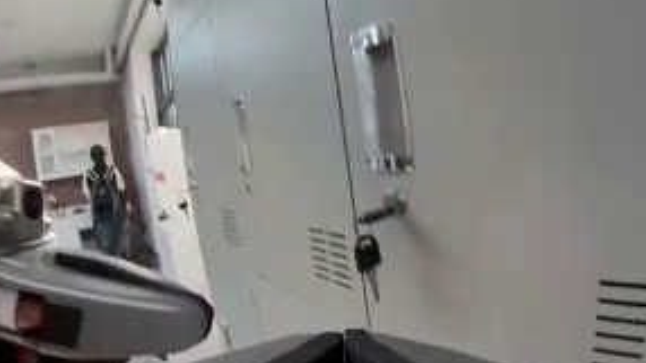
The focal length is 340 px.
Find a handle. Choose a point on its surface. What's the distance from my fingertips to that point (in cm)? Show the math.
Where the fingertips would meet: at (322, 326), depth ~ 10.7 cm
Handle: at (378, 98), depth ~ 25.9 cm
Ahead = object depth - fingertip depth = 25.9 - 10.7 = 15.2 cm
Right of the fingertips ~ 3.4 cm
Down from the fingertips ~ -10.6 cm
Distance = sqrt(ahead**2 + right**2 + down**2) = sqrt(15.2**2 + 3.4**2 + (-10.6)**2) = 18.8 cm
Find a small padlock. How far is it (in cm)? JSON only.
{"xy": [364, 255], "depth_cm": 24.2}
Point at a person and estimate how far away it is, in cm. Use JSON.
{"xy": [98, 188], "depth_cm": 330.9}
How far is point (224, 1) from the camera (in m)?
0.467
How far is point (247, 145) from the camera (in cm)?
47.5
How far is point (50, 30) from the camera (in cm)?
282.0
